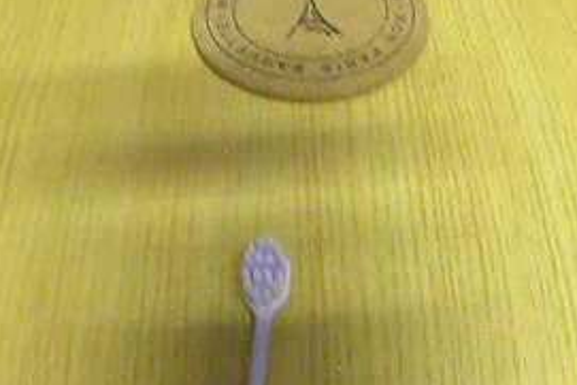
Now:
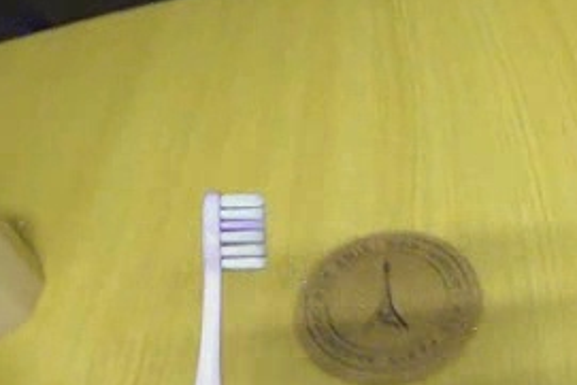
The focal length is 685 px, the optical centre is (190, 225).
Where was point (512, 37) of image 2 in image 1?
out of view
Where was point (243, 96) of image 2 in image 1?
out of view
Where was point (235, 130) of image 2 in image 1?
out of view
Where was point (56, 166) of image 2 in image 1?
out of view
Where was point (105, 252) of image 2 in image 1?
out of view
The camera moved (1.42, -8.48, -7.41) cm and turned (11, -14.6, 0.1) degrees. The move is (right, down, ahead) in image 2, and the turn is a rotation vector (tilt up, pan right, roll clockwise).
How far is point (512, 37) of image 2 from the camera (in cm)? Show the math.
Same point in image 1: out of view, so can't triangulate
Depth by eye ≈ 42.5 cm
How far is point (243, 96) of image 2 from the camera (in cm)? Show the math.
Same point in image 1: out of view, so can't triangulate
Depth by eye ≈ 47.8 cm
